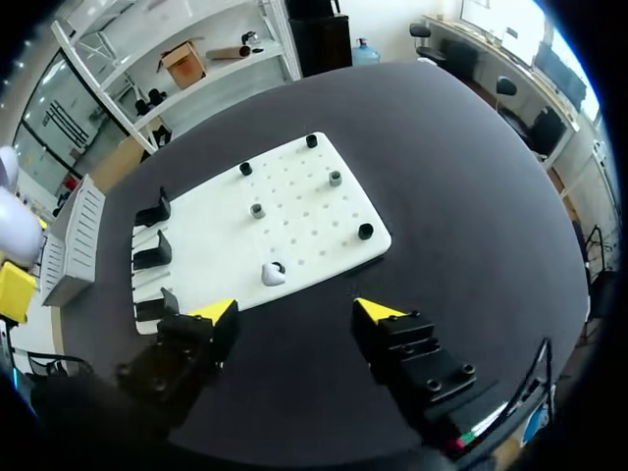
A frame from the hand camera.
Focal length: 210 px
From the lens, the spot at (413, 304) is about 5.8 in away.
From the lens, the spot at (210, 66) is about 37.6 in away.
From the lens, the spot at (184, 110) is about 54.0 in away.
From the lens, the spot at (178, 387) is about 1.5 in away.
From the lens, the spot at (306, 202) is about 7.8 in away.
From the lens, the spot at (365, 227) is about 6.6 in away.
